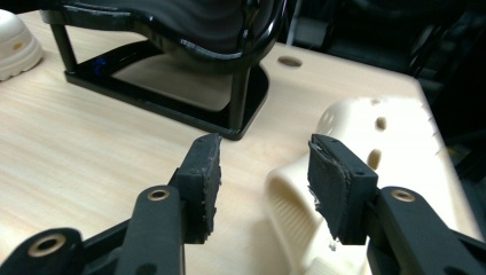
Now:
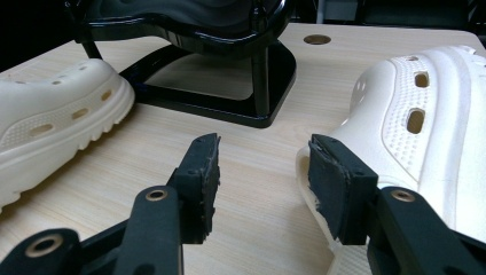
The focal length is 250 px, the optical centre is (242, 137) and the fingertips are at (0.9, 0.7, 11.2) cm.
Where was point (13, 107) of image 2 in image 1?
out of view
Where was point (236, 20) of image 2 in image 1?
[223, 35]
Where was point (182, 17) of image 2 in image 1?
[169, 21]
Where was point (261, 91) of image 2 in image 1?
[238, 106]
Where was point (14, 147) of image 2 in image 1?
out of view
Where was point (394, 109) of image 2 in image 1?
[358, 145]
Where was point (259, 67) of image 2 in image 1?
[240, 84]
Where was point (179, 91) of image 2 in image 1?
[150, 90]
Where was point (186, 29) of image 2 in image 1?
[173, 34]
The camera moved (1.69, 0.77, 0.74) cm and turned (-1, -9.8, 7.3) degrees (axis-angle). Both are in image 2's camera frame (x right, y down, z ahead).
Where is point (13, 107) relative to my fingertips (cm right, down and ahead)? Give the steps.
Match in image 1: out of view, so can't triangulate
Depth by eye ≈ 20.6 cm
Right of the camera ≈ -19.1 cm
Down from the camera ≈ -2.5 cm
From the fingertips = (right, down, depth) - fingertips = (-19.1, -2.5, 20.6) - (0.9, 0.7, 11.2) = (-20.0, -3.2, 9.4) cm
Is that point where the fingertips would close? no
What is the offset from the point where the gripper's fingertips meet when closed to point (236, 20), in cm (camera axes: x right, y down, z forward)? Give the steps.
Match in image 1: (223, 35)
Lens distortion: small
With the camera's turn undone = (223, 35) rotated by (1, 9.8, -7.3) degrees = (253, 31)
Parallax in x = 253 - 236 = 17 px
Pixels from centre = 253 - 242 = 11 px
Depth = (focal length * move right - pixels from centre * move ahead) / parallax = (250 * 1.69 - 11 * 0.74) / 17 = (422.5 - 8.14) / 17 = 414.36 / 17 = 24.4 cm
Right of the camera = (x - centre x) * depth / focal length = (236 - 242) * 24.4 / 250 = -0.6 cm
Down from the camera = (y - centre y) * depth / focal length = (20 - 137) * 24.4 / 250 = -11.4 cm
From the fingertips = (right, down, depth) - fingertips = (-0.6, -11.4, 24.4) - (0.9, 0.7, 11.2) = (-1.5, -12.1, 13.2) cm
Is that point where the fingertips would close? no
